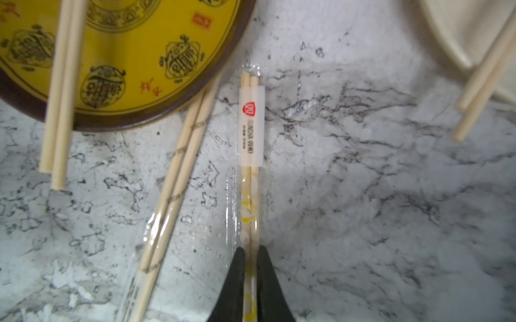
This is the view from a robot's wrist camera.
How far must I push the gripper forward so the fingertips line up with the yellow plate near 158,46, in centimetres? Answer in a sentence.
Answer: Moving straight along its axis, the tool tip reaches the level of the yellow plate near 158,46 after 4.5 centimetres.
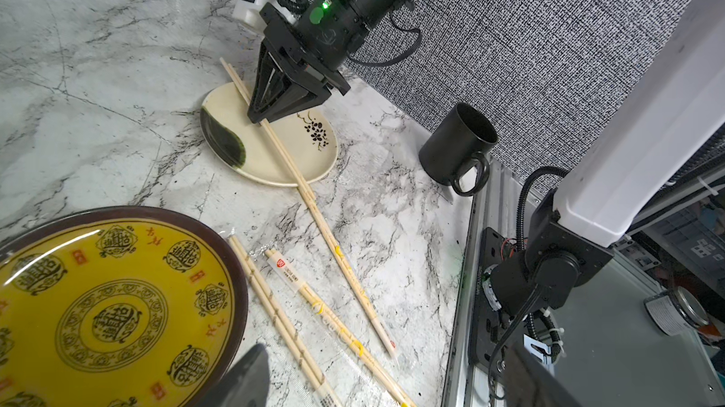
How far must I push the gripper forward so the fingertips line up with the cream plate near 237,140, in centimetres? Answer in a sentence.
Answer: Moving straight along its axis, the tool tip reaches the level of the cream plate near 237,140 after 24.1 centimetres.
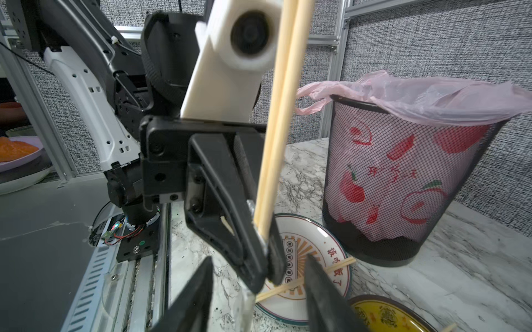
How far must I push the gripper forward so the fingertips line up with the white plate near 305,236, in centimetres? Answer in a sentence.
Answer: Moving straight along its axis, the tool tip reaches the level of the white plate near 305,236 after 22.1 centimetres.
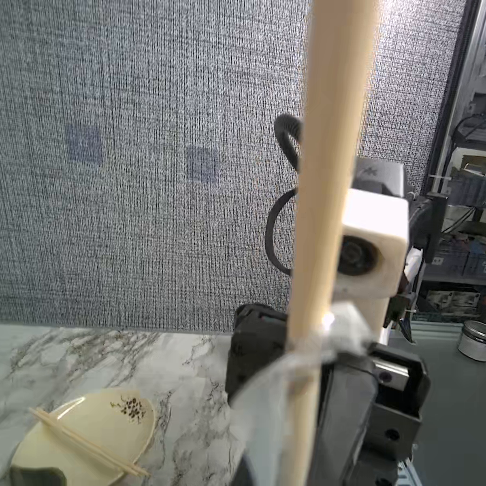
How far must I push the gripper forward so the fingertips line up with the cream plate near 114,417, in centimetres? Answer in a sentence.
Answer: Moving straight along its axis, the tool tip reaches the level of the cream plate near 114,417 after 17.0 centimetres.
